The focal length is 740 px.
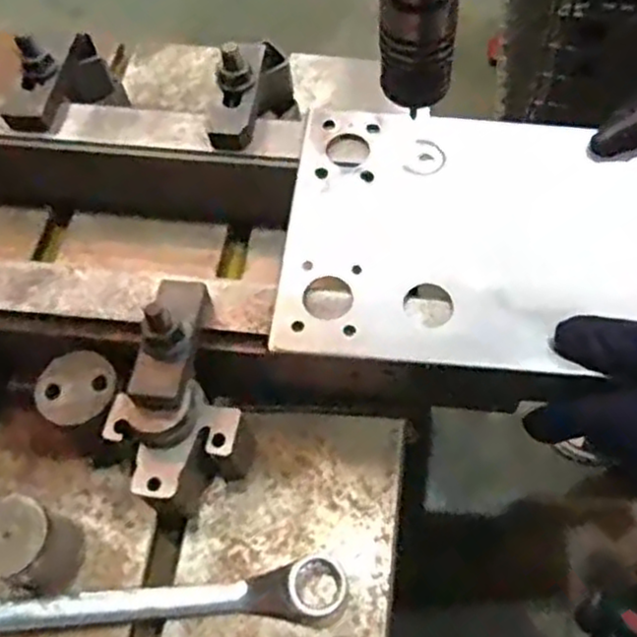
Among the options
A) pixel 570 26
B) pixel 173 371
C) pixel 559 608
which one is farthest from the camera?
pixel 559 608

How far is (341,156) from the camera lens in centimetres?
53.8

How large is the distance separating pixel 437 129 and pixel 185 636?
382 millimetres

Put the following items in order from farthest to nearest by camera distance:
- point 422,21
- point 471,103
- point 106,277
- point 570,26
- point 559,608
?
point 471,103
point 559,608
point 570,26
point 106,277
point 422,21

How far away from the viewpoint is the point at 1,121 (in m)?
0.58

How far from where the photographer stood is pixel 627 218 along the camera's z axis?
49.5 cm

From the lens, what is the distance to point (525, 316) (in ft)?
1.54

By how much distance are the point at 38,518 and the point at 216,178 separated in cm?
27.7

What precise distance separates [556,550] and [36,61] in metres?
1.06

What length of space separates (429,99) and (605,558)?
107.3cm

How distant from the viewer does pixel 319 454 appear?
0.53m

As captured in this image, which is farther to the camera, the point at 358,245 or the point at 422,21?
the point at 358,245

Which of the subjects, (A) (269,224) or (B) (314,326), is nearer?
(B) (314,326)

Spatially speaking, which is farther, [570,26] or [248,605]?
[570,26]

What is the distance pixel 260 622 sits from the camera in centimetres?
48.4

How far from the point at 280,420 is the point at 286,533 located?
76mm

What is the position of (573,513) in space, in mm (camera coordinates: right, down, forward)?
(424, 322, 1223)

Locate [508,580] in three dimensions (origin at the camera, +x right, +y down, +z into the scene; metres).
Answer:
(0.311, 0.424, 1.220)

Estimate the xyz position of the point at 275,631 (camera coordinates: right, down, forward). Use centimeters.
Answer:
(-2.5, 19.2, 48.1)

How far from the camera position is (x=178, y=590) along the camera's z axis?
500mm

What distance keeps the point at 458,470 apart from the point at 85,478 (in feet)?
2.76

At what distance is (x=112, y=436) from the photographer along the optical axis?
19.25 inches

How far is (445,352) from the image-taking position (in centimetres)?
46.6
